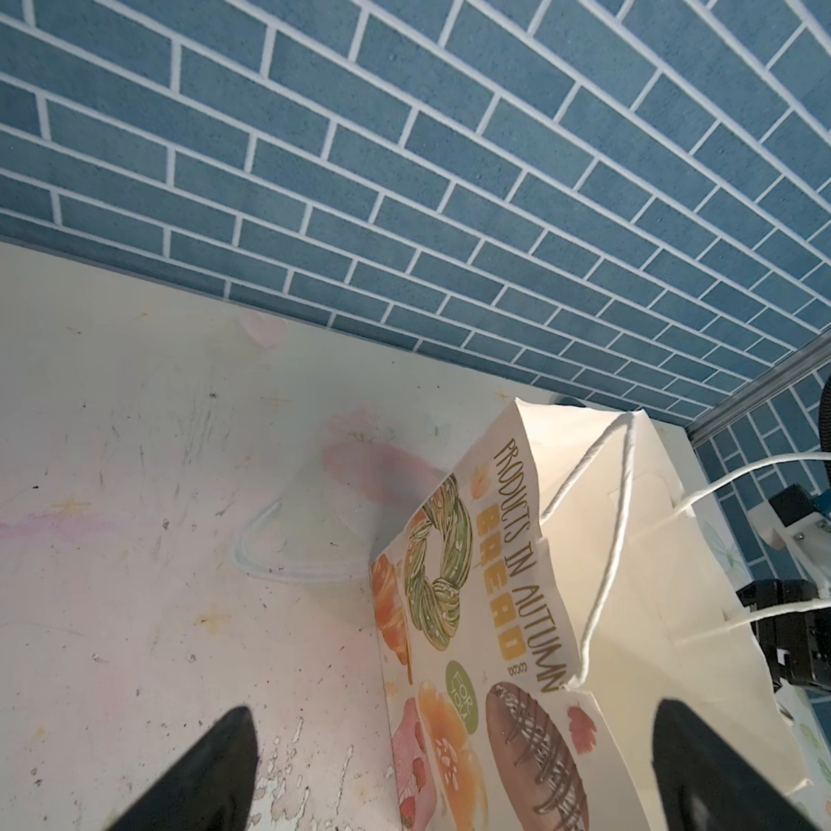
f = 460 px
Report the horizontal and vertical correction that brings the gripper in line with the brown pastry located at 533,757. Use centimeters. Answer: 3.8 centimeters to the right; 12.7 centimeters down
